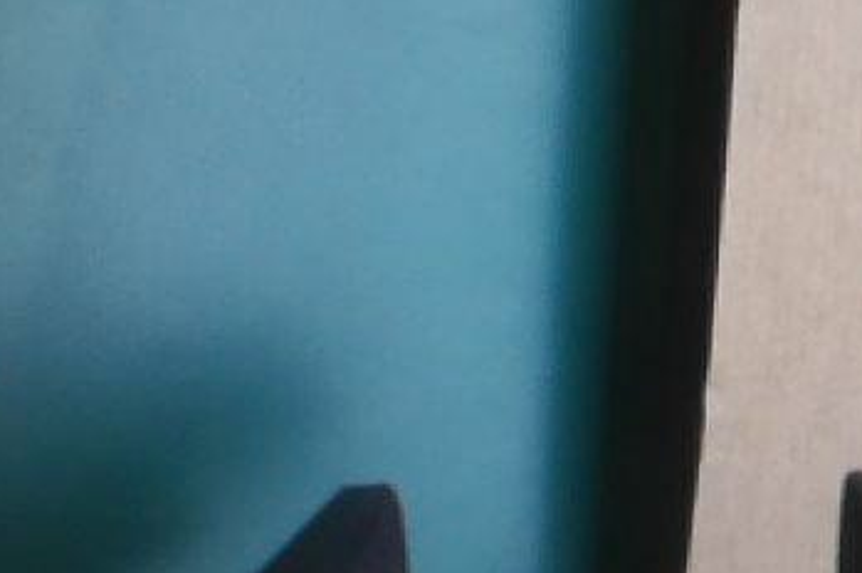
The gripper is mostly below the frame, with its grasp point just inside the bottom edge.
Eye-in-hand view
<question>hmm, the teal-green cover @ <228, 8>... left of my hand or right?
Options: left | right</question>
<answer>left</answer>
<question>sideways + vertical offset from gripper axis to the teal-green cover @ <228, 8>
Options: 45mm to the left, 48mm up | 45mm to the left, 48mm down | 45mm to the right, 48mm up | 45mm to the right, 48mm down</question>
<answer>45mm to the left, 48mm up</answer>
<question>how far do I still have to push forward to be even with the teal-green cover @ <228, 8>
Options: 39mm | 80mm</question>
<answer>39mm</answer>
